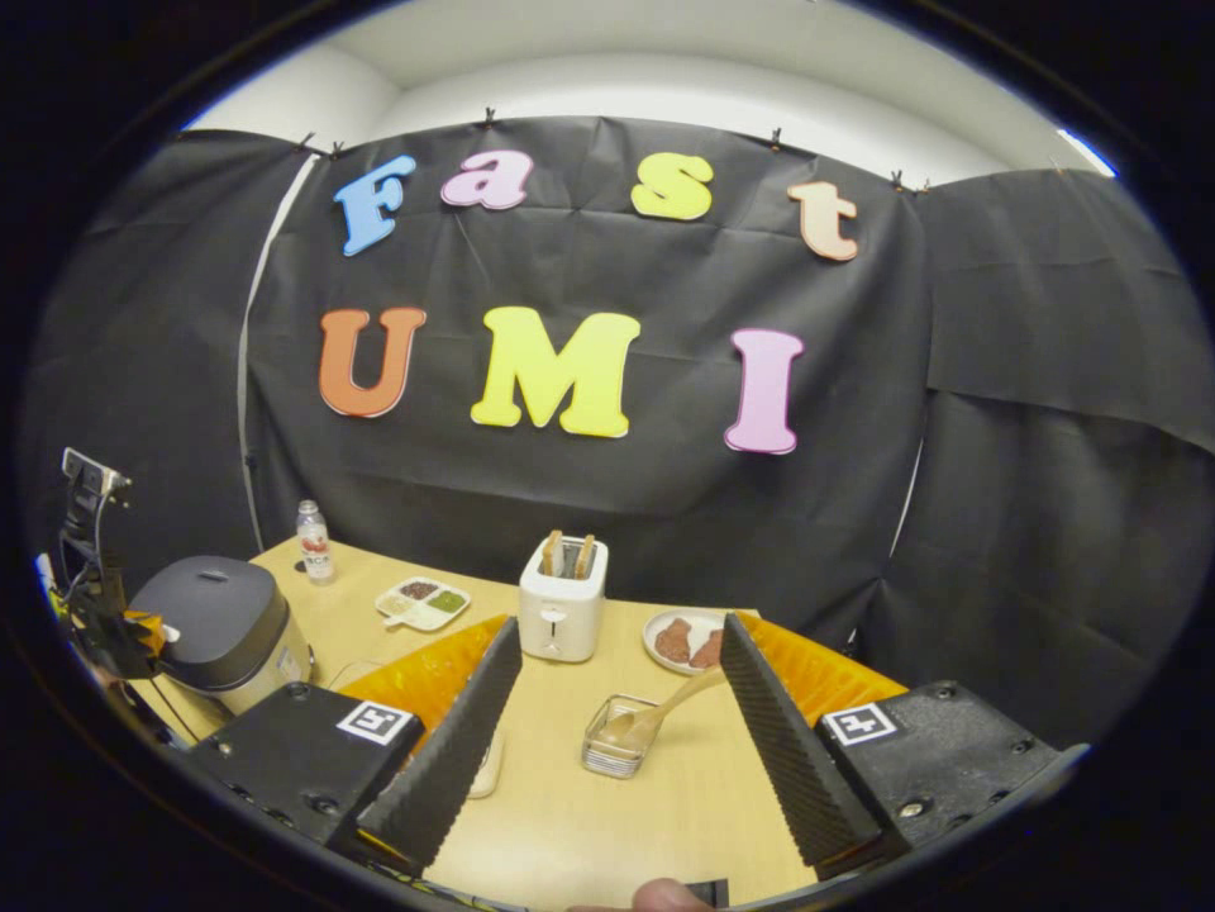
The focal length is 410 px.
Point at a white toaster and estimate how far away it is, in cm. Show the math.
Location: (563, 608)
Edges: (520, 593), (601, 602)
Size in pixels = √((601 − 520)² + (602 − 593)²) = 81 px
Real size ≈ 12.0 cm
Distance from the camera = focal length × real size ÷ size in pixels = 410 × 12.0 ÷ 81 = 60.7 cm
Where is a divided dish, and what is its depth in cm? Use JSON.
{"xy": [424, 601], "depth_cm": 68.4}
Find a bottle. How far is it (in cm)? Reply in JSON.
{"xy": [313, 540], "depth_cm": 62.1}
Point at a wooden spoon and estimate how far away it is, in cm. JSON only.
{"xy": [666, 711], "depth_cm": 36.8}
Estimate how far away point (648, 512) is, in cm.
91.5
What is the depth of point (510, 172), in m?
0.79
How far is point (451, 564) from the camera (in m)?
0.93
